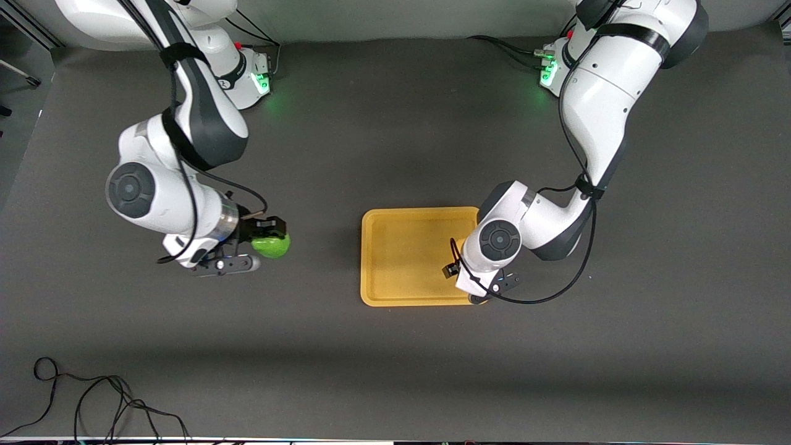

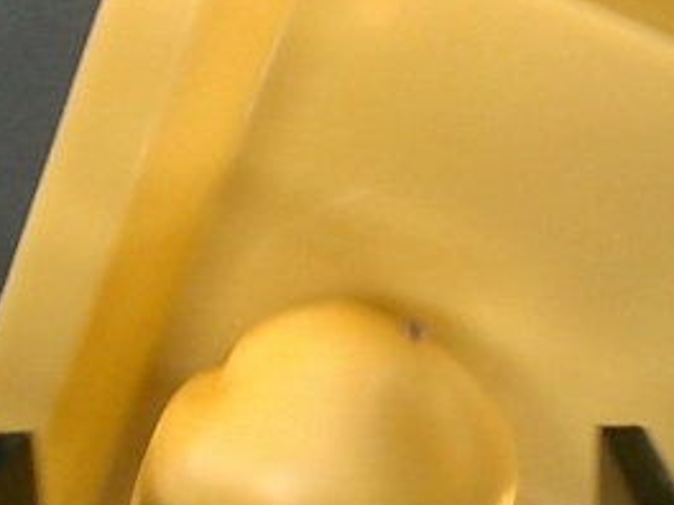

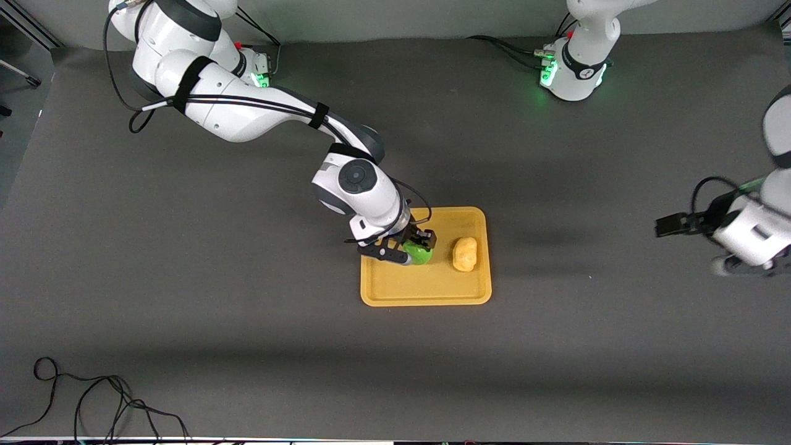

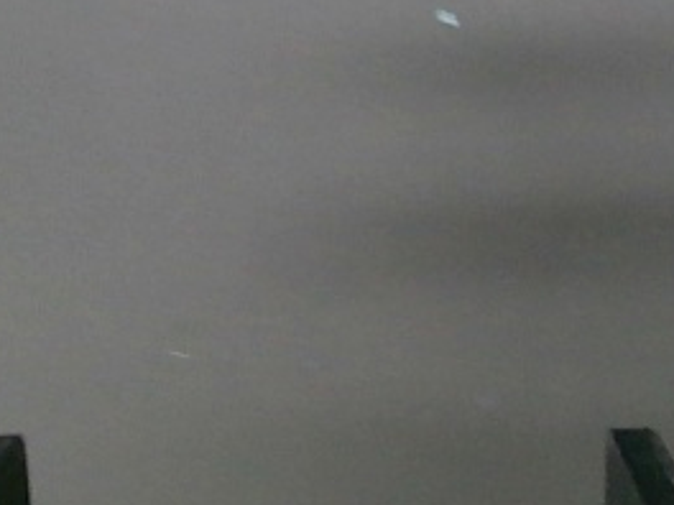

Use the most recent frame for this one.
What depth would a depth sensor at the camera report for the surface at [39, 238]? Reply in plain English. It's roughly 19.6 inches from the lens.
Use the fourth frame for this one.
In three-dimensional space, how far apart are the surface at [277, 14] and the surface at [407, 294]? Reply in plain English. Straight line: 6.0 inches.
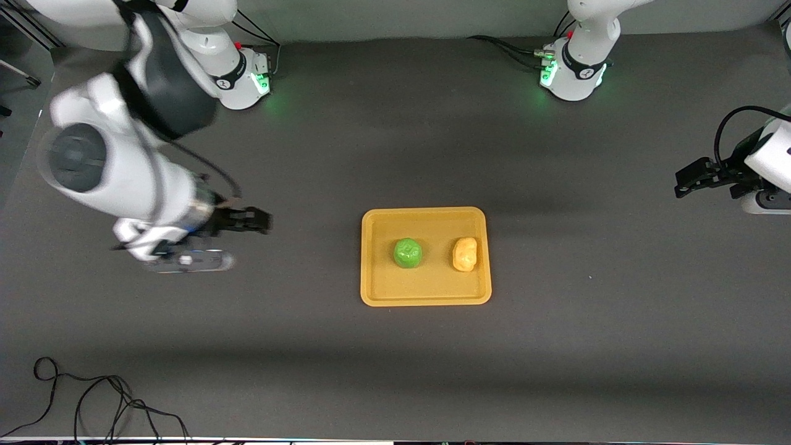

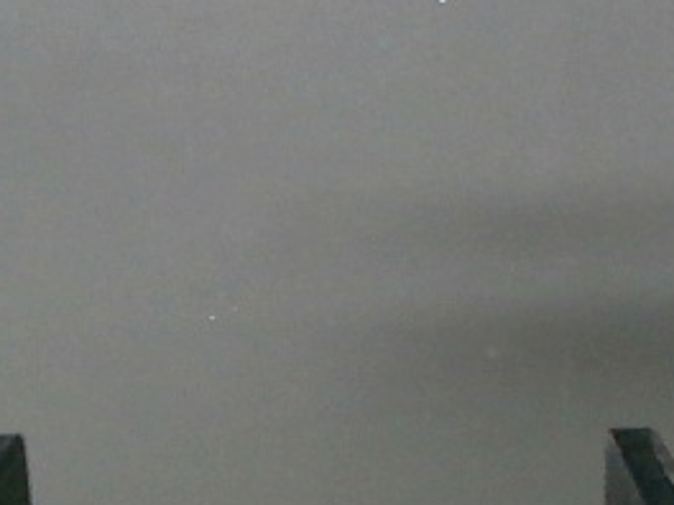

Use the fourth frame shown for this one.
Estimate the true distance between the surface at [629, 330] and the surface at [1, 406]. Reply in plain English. Somewhere around 12.8 inches.
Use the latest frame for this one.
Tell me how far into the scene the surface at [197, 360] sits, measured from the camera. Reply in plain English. Close to 22.8 inches.
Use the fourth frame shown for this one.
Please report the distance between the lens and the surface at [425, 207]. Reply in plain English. Estimated at 19.0 inches.
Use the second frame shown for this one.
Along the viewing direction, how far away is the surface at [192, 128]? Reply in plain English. It's 6.3 inches away.
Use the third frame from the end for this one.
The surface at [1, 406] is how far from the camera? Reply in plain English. The depth is 21.1 inches.
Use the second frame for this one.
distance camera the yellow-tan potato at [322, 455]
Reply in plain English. Depth: 6.2 inches.
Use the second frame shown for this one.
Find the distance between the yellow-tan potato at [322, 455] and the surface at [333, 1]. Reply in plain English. Somewhere around 2.9 inches.
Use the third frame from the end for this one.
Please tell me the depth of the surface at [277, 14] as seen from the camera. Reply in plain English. Close to 17.7 inches.
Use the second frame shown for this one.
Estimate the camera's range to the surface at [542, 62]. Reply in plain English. About 6.4 inches.
